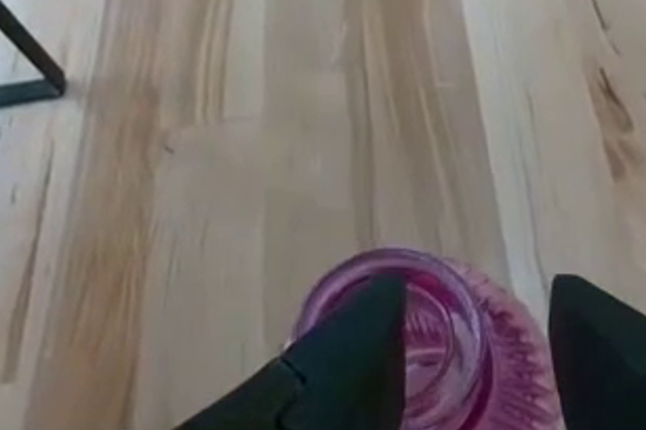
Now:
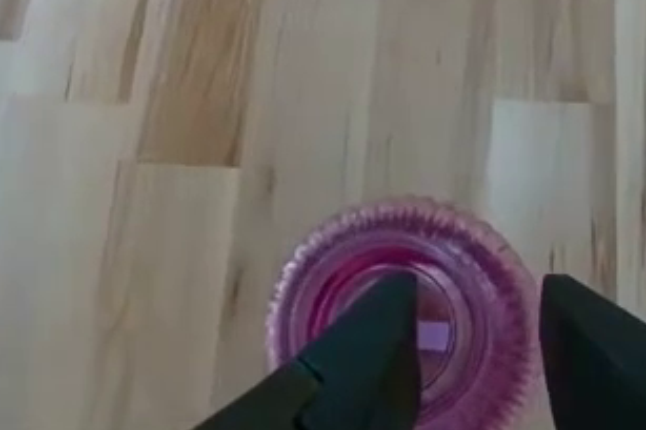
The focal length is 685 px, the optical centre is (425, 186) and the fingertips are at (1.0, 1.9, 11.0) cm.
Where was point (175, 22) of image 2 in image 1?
[61, 287]
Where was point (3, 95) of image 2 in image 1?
out of view
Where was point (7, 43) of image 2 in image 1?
out of view
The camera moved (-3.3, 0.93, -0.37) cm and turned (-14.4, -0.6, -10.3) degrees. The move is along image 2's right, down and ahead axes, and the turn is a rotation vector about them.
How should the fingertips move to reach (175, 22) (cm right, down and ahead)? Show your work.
In image 1: (61, 287)
Lens distortion: small
Corrected for the turn = (61, 287) rotated by (14.4, 0.6, 10.3) degrees = (71, 48)
Disparity in x = 71 − 175 = -104 px
Pixels from centre = 71 − 425 = -354 px
Depth = (focal length × move right − pixels from centre × move ahead) ÷ disparity = (685 × (-3.3) − (-354) × (-0.37)) ÷ (-104) = (-2260.5 − 130.98) ÷ (-104) = -2391.48 ÷ (-104) = 23.0 cm
Right of the camera = (x − centre x) × depth ÷ focal length = (175 − 425) × 23.0 ÷ 685 = -8.4 cm
Down from the camera = (y − centre y) × depth ÷ focal length = (22 − 186) × 23.0 ÷ 685 = -5.5 cm
From the fingertips = (right, down, depth) − fingertips = (-8.4, -5.5, 23.0) − (1.0, 1.9, 11.0) = (-9.4, -7.4, 12.0) cm
Is that point where the fingertips would close? no
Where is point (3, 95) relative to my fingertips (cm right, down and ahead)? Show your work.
In image 1: out of view, so can't triangulate
Depth by eye ≈ 22.5 cm
Right of the camera = (x − centre x) × depth ÷ focal length = (3 − 425) × 22.5 ÷ 685 = -13.9 cm
Down from the camera = (y − centre y) × depth ÷ focal length = (95 − 186) × 22.5 ÷ 685 = -3.0 cm
From the fingertips = (right, down, depth) − fingertips = (-13.9, -3.0, 22.5) − (1.0, 1.9, 11.0) = (-14.9, -4.9, 11.5) cm
Is that point where the fingertips would close? no
